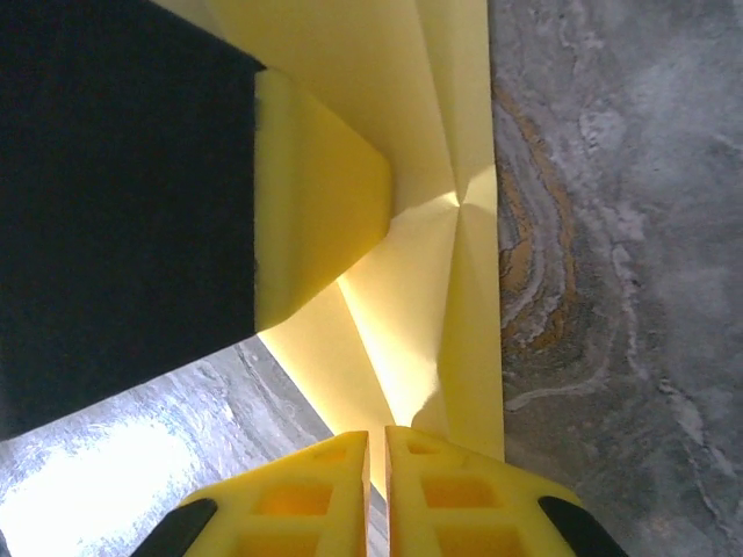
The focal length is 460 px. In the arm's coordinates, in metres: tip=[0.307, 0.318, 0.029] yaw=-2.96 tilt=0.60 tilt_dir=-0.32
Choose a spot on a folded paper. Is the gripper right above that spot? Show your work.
Folded paper: at (441, 139)
Where the gripper would land: (403, 427)
Error right in the picture ≈ 0.010 m
Error up in the picture ≈ 0.061 m
Picture right, in the arm's axes = (cos(yaw), sin(yaw)) = (cos(-2.96), sin(-2.96)) = (-0.984, -0.181)
Picture up, in the arm's axes = (-sin(yaw), cos(yaw)) = (0.181, -0.984)
Move = error right · picture right + error up · picture up = 0.010 · (-0.984, -0.181) + 0.061 · (0.181, -0.984) = (0.001, -0.062) m
Goal = tip + move = (0.307, 0.318) + (0.001, -0.062) = (0.308, 0.256) m
Distance to move = √(0.001² + (-0.062)²) = 0.062 m
Lined up (within 0.02 m)? 0.062 ≥ 0.02, so no
